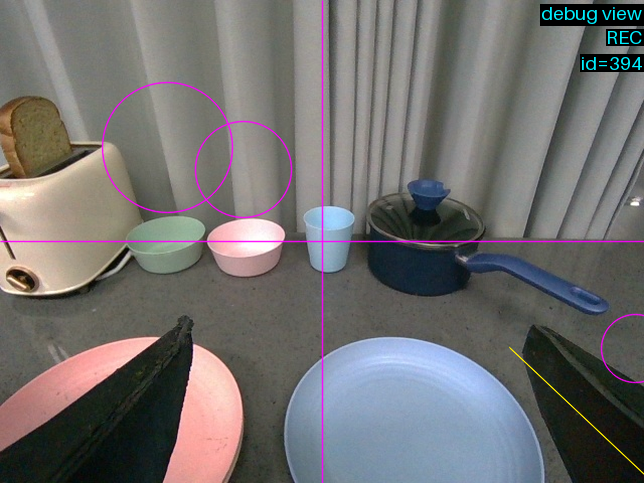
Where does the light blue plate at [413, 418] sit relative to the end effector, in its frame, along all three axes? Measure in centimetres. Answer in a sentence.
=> The fingertips need to go 8.0 centimetres right, 27.2 centimetres down and 17.9 centimetres forward.
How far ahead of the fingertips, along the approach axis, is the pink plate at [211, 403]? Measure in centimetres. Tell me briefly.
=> Approximately 18.2 centimetres.
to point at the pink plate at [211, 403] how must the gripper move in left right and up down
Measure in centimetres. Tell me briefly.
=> 11.6 centimetres left and 25.5 centimetres down in the tool frame.
